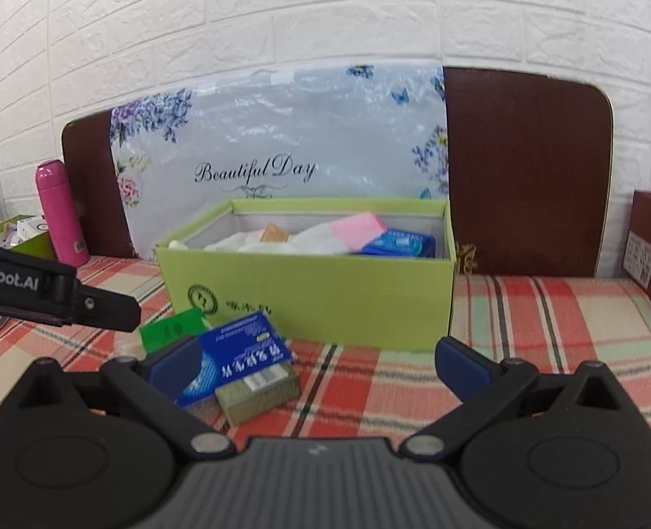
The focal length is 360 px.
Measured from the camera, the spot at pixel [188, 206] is 49.1cm away.
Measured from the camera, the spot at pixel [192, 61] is 42.6cm away.
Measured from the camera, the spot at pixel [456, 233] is 41.3cm away.
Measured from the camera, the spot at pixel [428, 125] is 37.2cm away.
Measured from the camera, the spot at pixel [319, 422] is 24.3cm away.
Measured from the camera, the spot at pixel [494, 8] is 31.2cm away.
